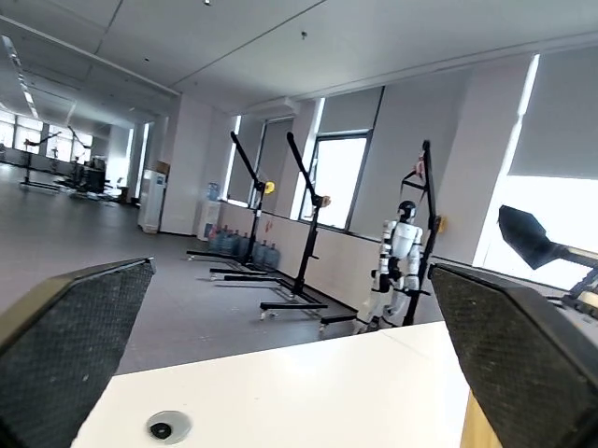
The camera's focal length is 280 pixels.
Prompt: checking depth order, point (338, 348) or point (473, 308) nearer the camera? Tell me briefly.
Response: point (473, 308)

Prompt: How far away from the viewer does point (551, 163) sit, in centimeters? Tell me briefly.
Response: Depth: 204.8 cm.

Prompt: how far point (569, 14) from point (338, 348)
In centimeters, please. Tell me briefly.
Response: Roughly 243.7 cm.

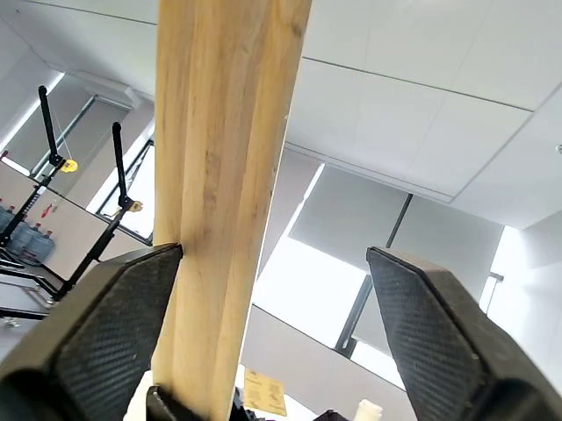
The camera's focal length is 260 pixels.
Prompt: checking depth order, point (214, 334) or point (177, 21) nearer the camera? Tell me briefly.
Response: point (177, 21)

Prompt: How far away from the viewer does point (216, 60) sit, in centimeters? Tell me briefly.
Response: Depth: 8.5 cm.

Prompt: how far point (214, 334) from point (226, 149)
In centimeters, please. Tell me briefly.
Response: Roughly 7.8 cm.

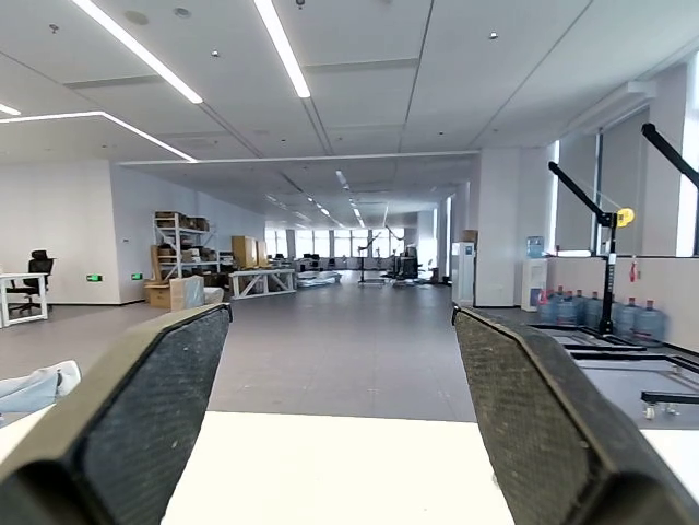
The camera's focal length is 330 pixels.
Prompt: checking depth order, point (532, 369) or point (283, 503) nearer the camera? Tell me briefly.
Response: point (532, 369)

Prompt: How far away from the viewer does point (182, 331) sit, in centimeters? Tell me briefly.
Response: Depth: 7.4 cm.

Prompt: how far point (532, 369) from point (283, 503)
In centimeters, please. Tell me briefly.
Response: Roughly 35.0 cm.

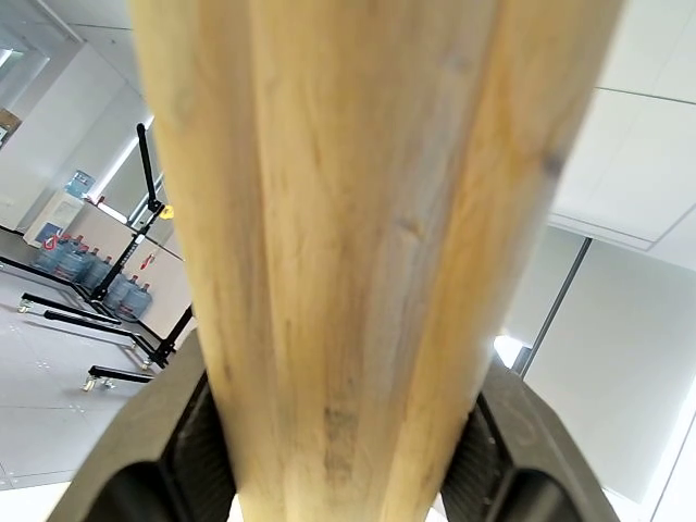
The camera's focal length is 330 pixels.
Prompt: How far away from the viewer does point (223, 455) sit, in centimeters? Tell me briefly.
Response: Depth: 6.5 cm.

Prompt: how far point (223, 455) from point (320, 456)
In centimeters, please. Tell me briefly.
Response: Roughly 2.0 cm.

